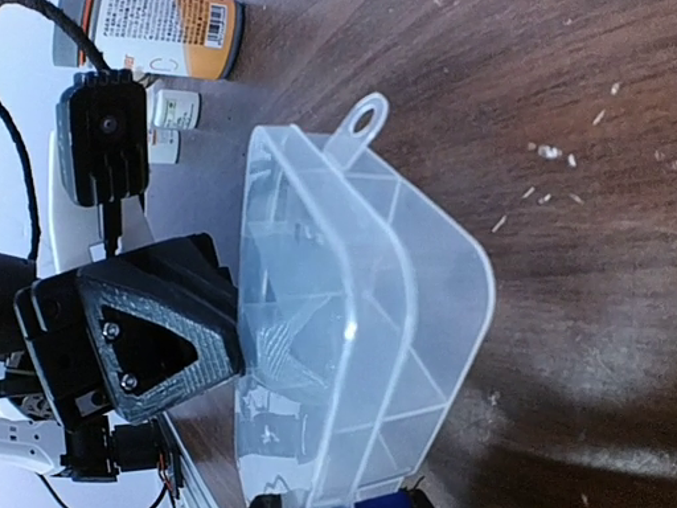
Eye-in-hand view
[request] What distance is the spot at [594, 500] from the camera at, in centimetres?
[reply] ~6.2 centimetres
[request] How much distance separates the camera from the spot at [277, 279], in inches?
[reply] ~3.9 inches
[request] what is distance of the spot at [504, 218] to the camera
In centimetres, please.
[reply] ~8.4 centimetres
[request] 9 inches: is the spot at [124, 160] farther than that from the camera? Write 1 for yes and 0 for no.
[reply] 0
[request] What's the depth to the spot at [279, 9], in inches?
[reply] ~7.4 inches
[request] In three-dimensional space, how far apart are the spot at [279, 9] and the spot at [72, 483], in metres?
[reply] ~0.792 metres
